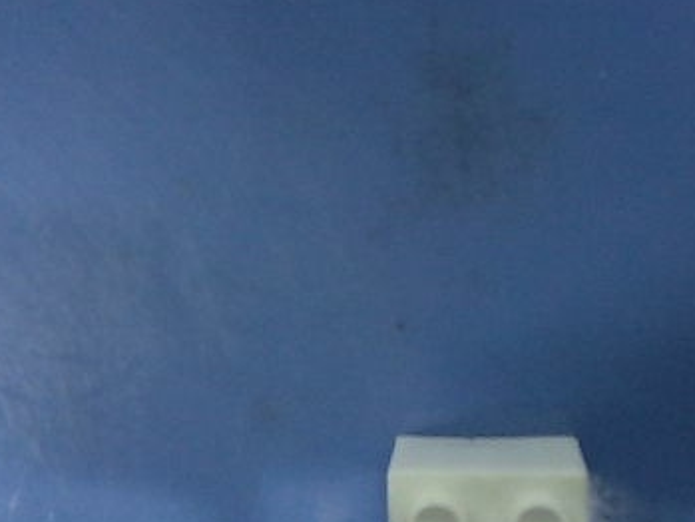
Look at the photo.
Give the 3D distance separating the point at (530, 236) and the point at (50, 250). In mm, please.
88 mm or so.
How far off is the point at (530, 236) from whoever took this picture in mm?
Depth: 162 mm.
How far is the point at (106, 505) from where the picture was taken in mm?
It's 180 mm away.
